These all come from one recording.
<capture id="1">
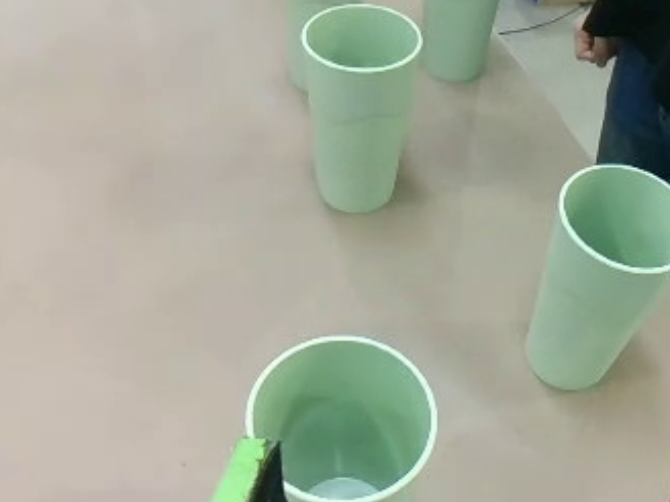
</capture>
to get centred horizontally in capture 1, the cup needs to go left.
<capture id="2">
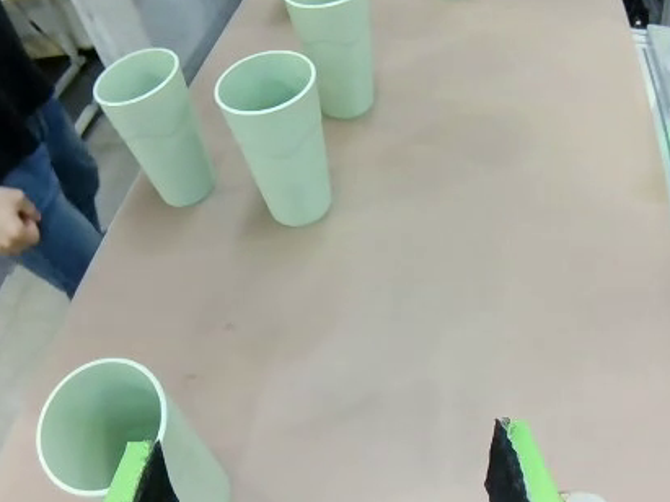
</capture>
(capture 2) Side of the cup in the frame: left.
